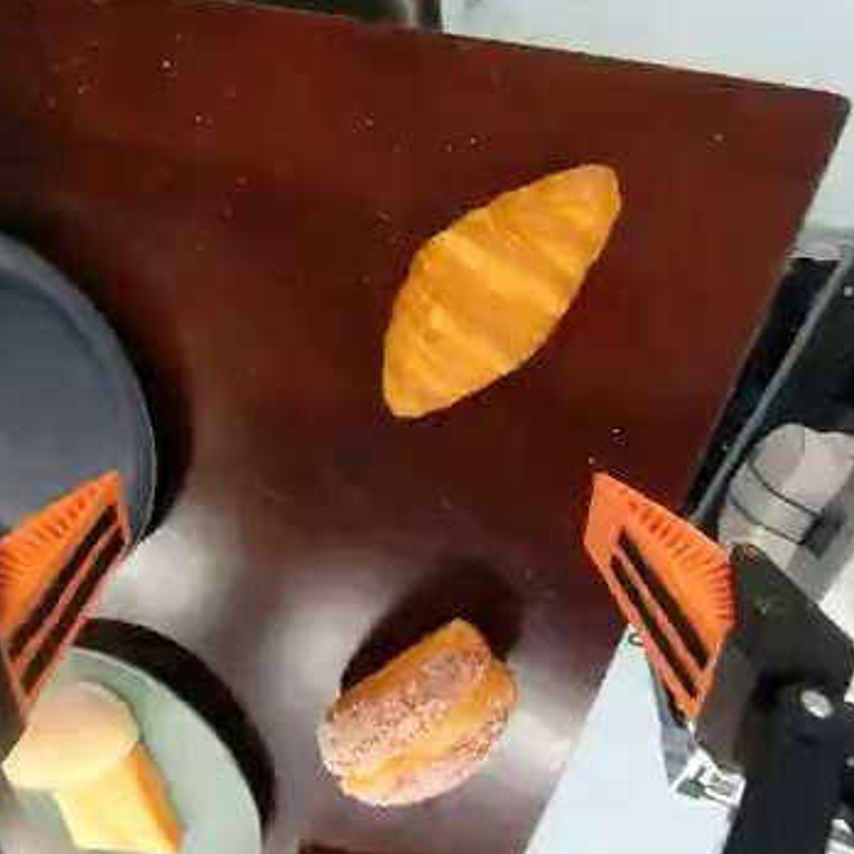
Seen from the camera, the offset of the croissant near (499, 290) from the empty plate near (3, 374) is 0.294m right, 0.035m up and 0.147m back.
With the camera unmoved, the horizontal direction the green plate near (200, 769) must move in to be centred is right.
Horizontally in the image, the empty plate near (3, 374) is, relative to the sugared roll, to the left.
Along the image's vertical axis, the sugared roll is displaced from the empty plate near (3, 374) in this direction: down.
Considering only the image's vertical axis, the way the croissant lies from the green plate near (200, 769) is up.
